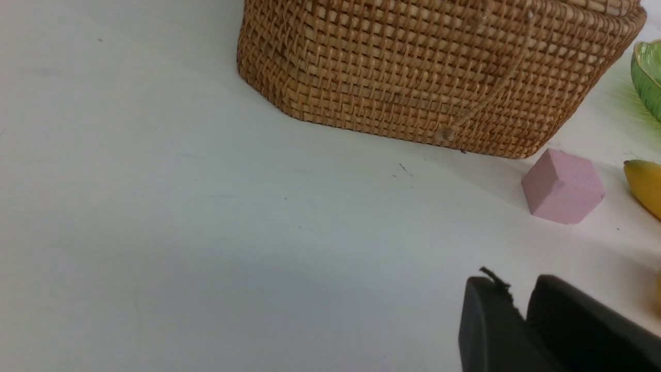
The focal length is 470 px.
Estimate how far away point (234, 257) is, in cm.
23.3
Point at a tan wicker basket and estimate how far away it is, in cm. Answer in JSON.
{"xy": [413, 67], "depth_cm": 29.8}
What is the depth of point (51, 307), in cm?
19.2
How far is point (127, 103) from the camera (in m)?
0.288
